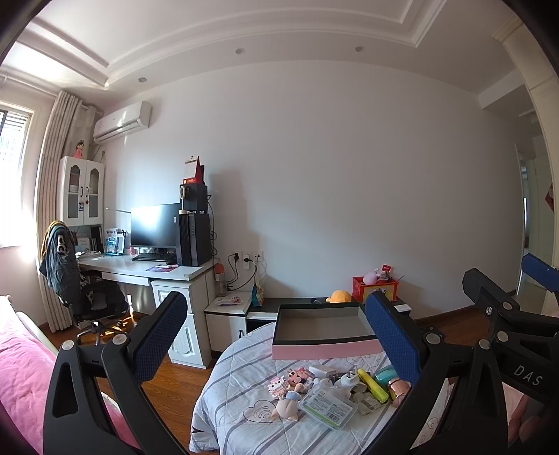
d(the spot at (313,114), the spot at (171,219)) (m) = 1.49
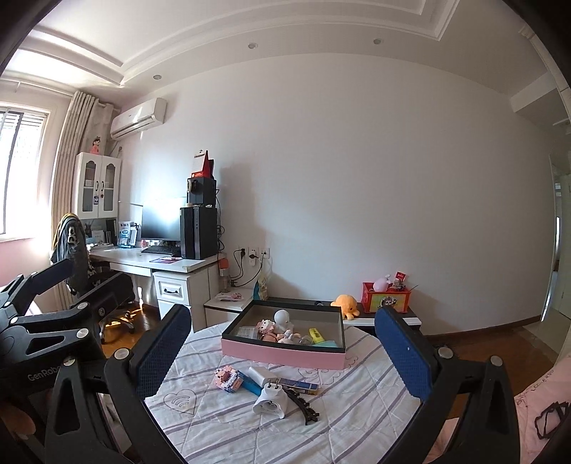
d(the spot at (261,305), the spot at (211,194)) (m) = 1.17
